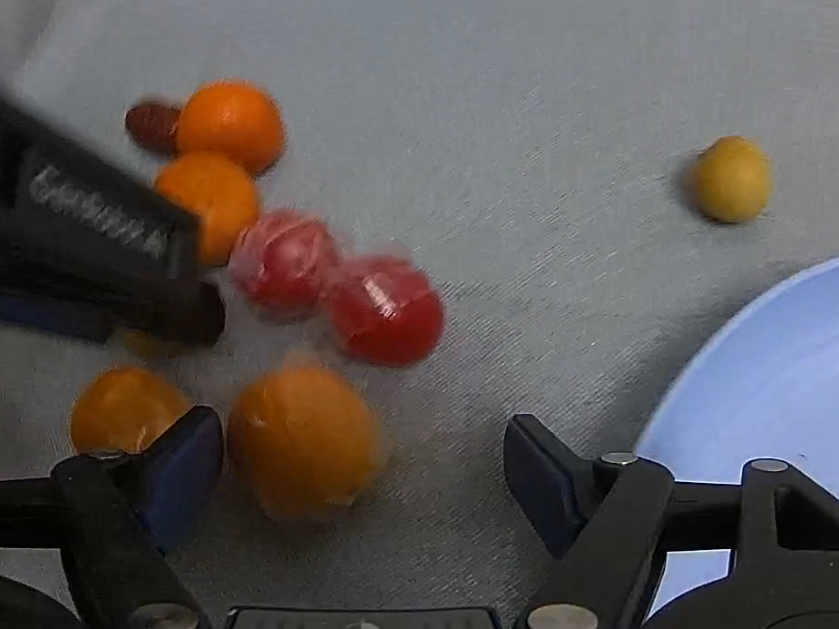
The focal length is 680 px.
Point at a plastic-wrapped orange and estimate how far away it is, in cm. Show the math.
Location: (307, 445)
Endpoints: (263, 376), (347, 505)
Size in pixels = sqrt((347 - 263)**2 + (505 - 376)**2) = 154 px
Physical size ~ 3.7 cm
Depth = focal length * physical size / size in pixels = 680 * 3.7 / 154 = 16.3 cm
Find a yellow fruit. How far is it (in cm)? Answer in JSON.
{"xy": [730, 183], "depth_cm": 18.8}
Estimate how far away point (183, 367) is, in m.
0.20
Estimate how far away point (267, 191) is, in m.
0.24
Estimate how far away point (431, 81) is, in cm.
25.4
